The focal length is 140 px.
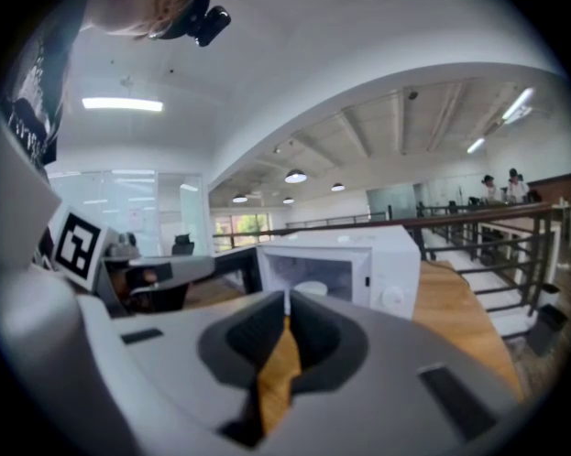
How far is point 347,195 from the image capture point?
493.9 cm

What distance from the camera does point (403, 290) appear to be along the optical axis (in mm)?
173

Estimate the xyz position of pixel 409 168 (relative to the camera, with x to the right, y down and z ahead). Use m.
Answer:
(4.163, -1.963, 3.460)

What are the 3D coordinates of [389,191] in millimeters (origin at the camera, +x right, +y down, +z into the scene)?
(3660, -1250, 4050)

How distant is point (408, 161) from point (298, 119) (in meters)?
4.730

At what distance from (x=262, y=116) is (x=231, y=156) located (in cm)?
88.9

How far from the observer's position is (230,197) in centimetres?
525.1

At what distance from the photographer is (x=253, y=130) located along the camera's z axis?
166.0 centimetres

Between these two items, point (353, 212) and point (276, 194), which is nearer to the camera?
point (353, 212)

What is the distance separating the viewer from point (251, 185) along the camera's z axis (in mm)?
5592

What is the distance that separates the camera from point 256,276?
0.435 metres

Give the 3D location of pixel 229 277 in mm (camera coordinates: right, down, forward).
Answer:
(-163, 147, 376)

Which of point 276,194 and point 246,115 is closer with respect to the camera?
point 246,115

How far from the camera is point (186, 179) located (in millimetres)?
2668

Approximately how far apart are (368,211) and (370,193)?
661 mm

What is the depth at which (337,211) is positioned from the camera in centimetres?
520.9

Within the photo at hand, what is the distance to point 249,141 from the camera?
172.2 cm

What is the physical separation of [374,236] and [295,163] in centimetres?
511.1

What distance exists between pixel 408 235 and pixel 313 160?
16.606ft

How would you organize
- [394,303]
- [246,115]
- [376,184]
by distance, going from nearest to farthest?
[394,303] → [246,115] → [376,184]

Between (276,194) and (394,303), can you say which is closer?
(394,303)

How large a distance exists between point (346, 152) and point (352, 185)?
124.5 centimetres

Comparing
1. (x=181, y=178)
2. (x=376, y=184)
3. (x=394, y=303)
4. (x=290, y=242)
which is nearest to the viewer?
(x=394, y=303)
